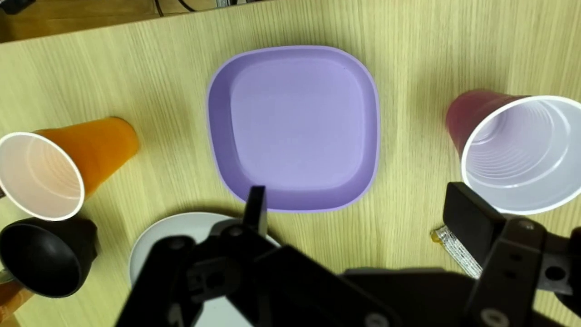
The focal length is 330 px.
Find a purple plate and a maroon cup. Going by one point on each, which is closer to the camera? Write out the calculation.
Purple plate: at (297, 123), depth: about 37.8 cm
Maroon cup: at (518, 150), depth: about 30.9 cm
Compare the depths: 30.9 < 37.8
Closer: maroon cup
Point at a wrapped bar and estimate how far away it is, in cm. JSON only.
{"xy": [458, 254], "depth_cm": 38.4}
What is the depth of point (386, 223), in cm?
41.1
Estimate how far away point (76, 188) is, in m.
0.368
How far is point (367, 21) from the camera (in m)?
0.330
